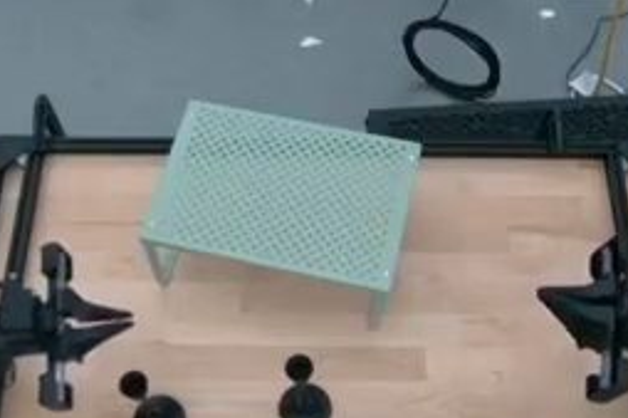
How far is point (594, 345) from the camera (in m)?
0.812
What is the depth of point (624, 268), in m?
0.846
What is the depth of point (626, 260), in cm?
83.3
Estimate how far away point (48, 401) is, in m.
0.819
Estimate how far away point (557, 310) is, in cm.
81.7
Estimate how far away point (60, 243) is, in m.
0.867
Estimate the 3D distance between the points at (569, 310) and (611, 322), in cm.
4.2
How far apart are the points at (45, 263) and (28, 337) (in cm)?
9.4
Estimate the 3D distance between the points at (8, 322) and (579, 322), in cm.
58.5
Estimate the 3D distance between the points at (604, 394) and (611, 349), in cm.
5.2
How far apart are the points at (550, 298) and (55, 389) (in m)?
0.521
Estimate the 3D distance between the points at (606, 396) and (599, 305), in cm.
10.5
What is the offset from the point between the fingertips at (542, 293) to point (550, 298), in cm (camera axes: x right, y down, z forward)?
0.6, 0.5, -0.7
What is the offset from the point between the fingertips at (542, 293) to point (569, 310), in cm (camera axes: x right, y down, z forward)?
2.6, 1.8, -0.7
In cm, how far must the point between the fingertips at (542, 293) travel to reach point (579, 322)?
5.2
